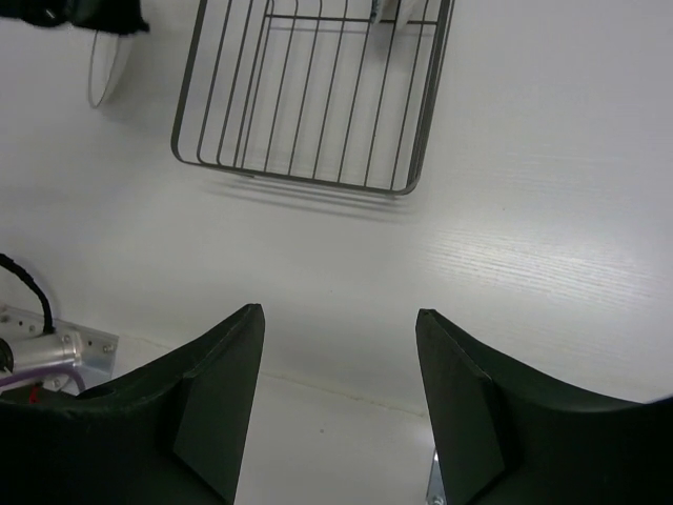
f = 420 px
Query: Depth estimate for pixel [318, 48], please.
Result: 49.4 cm
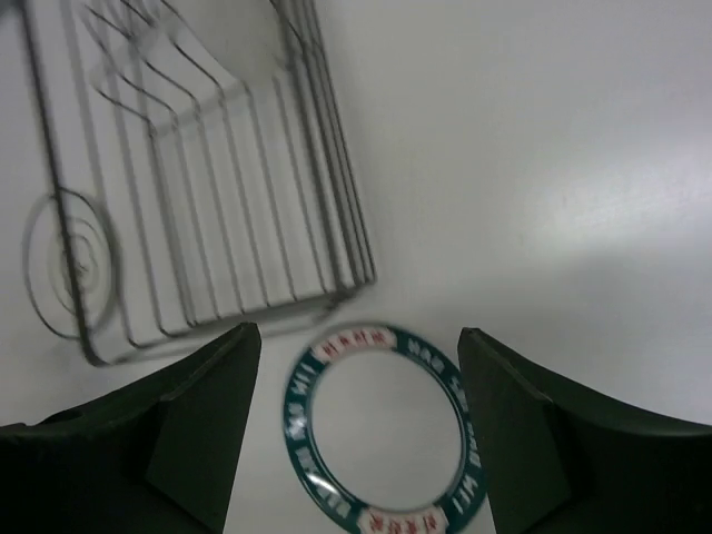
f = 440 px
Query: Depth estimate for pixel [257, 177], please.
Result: 39.6 cm
